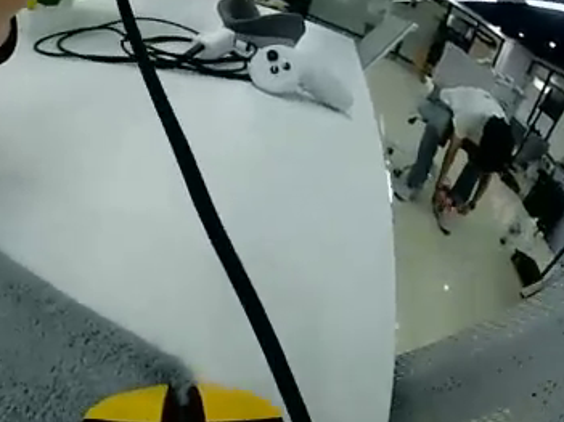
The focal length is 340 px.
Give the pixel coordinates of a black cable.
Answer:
[192, 186]

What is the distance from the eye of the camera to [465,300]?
1.84 m

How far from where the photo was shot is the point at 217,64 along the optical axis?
40.6 cm

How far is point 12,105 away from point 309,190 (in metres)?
0.27

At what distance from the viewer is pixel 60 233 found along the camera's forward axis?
0.485 ft

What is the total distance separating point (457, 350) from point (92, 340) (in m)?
0.18

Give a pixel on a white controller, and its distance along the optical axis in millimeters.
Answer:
(302, 71), 390 millimeters

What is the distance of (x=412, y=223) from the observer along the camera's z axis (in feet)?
7.12

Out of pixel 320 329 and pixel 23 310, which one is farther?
pixel 320 329

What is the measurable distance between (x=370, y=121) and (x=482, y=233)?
269.6 cm

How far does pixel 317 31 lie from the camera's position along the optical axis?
111.7cm

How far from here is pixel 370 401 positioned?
14.7 centimetres

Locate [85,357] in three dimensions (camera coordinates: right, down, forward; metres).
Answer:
(-0.075, 0.059, 0.109)

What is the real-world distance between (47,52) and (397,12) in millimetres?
6779

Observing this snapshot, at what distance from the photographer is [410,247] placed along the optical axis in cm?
197.2

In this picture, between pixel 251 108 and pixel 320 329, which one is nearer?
pixel 320 329

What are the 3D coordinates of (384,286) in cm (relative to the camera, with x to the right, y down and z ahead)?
(6.9, 4.7, 21.3)

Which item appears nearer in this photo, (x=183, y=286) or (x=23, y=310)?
(x=23, y=310)

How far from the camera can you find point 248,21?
490 mm
